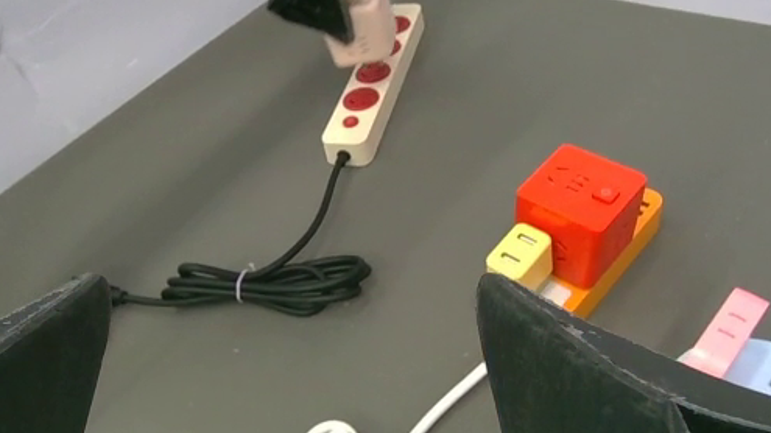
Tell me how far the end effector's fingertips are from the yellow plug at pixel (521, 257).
Roughly 26.5 cm.
